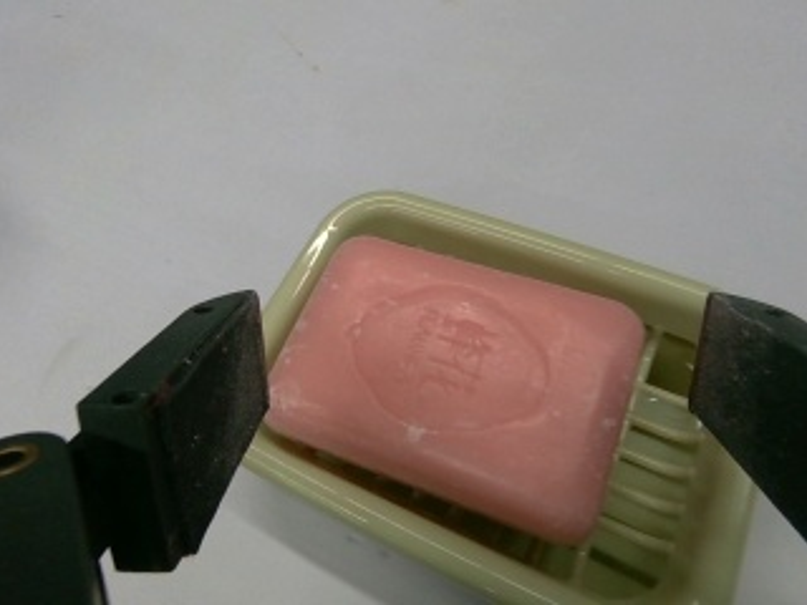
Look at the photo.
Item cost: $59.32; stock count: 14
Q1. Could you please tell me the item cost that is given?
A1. $59.32

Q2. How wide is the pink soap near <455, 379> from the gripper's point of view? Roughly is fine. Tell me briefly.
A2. Around 0.05 m across.

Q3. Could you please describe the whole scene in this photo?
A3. A rectangular bar of soap with an oval design pressed into its top rests in a slatted dish on a plain, pale surface. Two dark gripper fingers reach in from the left and right sides, on either side of the soap.

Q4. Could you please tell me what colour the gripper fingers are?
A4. Black or very dark

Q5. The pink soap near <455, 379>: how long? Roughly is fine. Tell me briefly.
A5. That's around 0.07 m.

